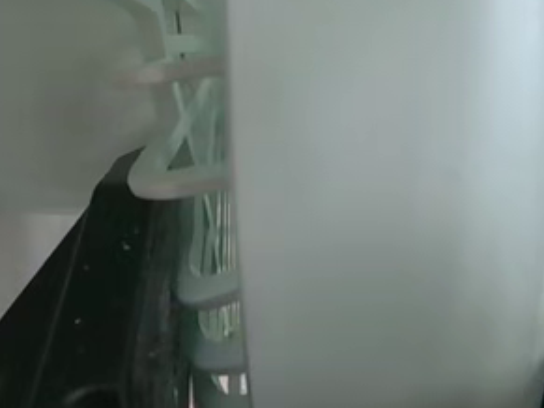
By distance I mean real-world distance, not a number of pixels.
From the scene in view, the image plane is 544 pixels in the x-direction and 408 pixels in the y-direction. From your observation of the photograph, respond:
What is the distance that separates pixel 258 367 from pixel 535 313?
0.02 meters

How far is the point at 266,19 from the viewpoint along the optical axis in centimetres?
5.5

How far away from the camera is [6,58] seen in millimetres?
106

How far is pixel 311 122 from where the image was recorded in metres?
0.06

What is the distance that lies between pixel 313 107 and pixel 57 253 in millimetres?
31

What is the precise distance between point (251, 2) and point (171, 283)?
0.098 ft

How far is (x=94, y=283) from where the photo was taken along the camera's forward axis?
2.64 inches

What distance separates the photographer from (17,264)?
12.4cm

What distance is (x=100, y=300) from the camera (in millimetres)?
66

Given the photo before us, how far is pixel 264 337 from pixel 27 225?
7.9cm

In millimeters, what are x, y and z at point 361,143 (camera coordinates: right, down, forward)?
(7, -5, 55)

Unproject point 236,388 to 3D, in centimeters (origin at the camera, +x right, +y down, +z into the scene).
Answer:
(-0.3, 1.7, 7.2)

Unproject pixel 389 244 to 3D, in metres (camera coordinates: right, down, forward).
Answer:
(0.009, 0.003, 0.057)

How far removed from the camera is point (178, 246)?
0.08 meters

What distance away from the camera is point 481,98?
2.14 inches

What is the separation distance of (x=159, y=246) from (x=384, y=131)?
0.03 meters

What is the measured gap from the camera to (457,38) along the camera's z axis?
5.4cm
